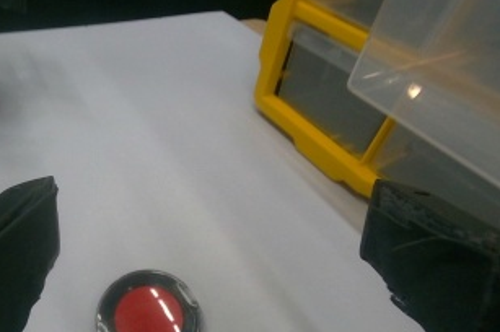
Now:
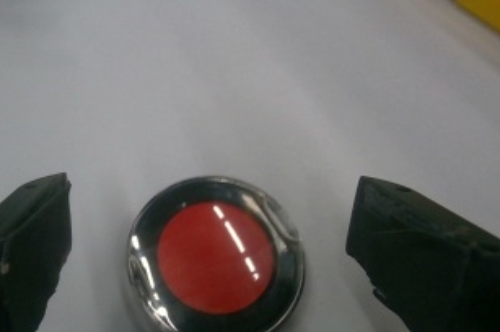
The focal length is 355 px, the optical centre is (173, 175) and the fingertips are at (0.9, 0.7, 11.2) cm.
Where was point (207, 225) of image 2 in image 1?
[145, 301]
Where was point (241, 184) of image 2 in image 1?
[166, 274]
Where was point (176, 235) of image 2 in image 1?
[126, 307]
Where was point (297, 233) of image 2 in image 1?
[197, 302]
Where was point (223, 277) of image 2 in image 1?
out of view
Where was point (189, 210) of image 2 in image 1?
[134, 292]
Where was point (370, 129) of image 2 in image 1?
[245, 234]
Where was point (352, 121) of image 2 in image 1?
[235, 229]
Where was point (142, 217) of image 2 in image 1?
[104, 297]
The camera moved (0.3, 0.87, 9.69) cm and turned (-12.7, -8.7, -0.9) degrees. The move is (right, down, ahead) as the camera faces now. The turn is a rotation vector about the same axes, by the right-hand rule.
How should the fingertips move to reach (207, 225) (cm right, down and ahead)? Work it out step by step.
Same point in image 1: (145, 301)
Lens distortion: small
With the camera's turn undone = (145, 301) rotated by (12.7, 8.7, 0.9) degrees = (198, 217)
Disparity in x = 198 − 207 = -9 px, too small to triangulate
Depth ≈ 12.9 cm
Right of the camera = (x − centre x) × depth / focal length = (207 − 173) × 12.9 / 355 = 1.2 cm
Down from the camera = (y − centre y) × depth / focal length = (225 − 175) × 12.9 / 355 = 1.8 cm
Offset = (right, down, depth) − fingertips = (1.2, 1.8, 12.9) − (0.9, 0.7, 11.2) = (0.3, 1.1, 1.7) cm
Between the fingers? maybe
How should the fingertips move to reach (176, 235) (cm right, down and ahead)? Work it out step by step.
Same point in image 1: (126, 307)
Lens distortion: small, but the parallax is too slight for a reliable depth
Depth ≈ 12.7 cm
Right of the camera = (x − centre x) × depth / focal length = (176 − 173) × 12.7 / 355 = 0.1 cm
Down from the camera = (y − centre y) × depth / focal length = (235 − 175) × 12.7 / 355 = 2.1 cm
Offset = (right, down, depth) − fingertips = (0.1, 2.1, 12.7) − (0.9, 0.7, 11.2) = (-0.8, 1.4, 1.5) cm
Between the fingers? no
